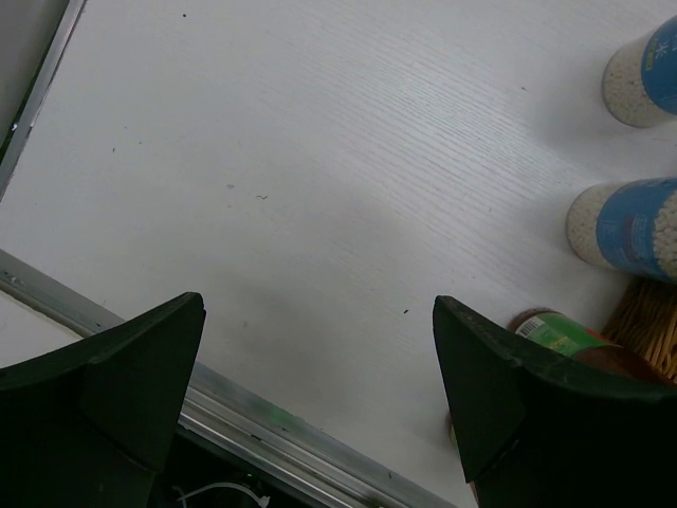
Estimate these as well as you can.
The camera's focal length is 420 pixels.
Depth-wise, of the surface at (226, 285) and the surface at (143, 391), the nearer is the surface at (143, 391).
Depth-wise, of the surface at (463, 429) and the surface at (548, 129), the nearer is the surface at (463, 429).
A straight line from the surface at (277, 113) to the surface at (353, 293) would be 142 mm long.
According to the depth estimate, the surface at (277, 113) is 299 mm from the camera.
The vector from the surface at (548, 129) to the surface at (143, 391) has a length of 298 mm.
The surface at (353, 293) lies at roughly 311 mm from the camera.
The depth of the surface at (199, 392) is 342 mm.
